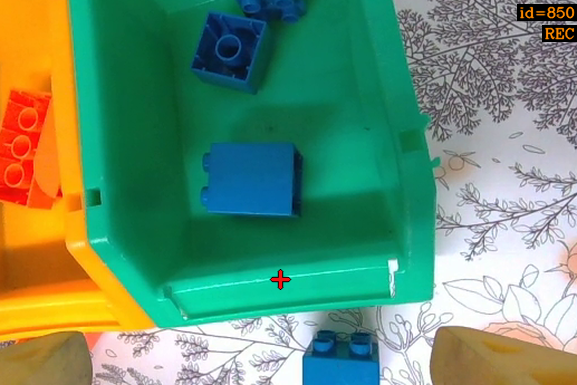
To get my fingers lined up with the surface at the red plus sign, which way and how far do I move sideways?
From here, 9 millimeters to the right.
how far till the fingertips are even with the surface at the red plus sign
72 millimeters more.
